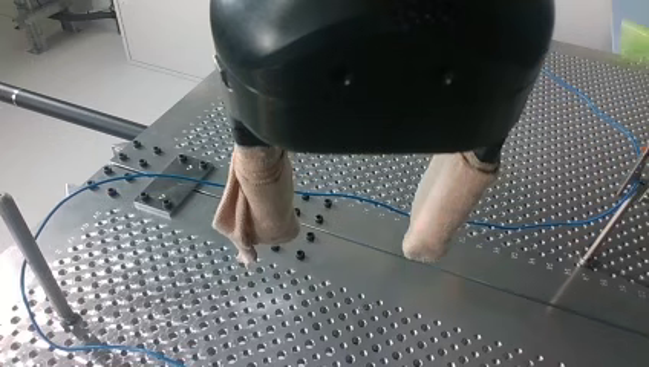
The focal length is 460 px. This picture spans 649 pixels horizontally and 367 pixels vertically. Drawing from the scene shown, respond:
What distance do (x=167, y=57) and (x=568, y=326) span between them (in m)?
1.95

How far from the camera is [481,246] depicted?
0.55 m

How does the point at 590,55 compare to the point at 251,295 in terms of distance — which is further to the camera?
the point at 590,55

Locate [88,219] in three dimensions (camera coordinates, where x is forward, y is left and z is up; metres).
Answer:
(0.527, 0.273, -0.024)

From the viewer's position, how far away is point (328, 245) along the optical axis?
0.53m

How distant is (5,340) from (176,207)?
20.9cm

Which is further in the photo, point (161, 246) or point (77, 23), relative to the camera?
point (77, 23)

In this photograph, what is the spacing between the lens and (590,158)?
27.43 inches

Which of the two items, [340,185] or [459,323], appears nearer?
[459,323]

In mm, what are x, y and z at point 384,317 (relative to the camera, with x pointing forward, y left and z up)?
(470, -56, -121)

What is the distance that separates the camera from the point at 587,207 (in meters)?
0.61

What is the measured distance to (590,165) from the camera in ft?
2.24

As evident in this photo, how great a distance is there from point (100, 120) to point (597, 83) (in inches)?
34.49

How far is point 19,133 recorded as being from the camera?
1.75 meters

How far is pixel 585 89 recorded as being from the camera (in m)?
0.86

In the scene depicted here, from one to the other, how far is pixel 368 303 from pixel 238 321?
13.1 cm

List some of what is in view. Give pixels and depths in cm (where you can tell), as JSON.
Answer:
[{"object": "thin blue cable", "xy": [360, 201]}, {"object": "metal post", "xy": [34, 265], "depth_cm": 37.7}]

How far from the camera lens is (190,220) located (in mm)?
539
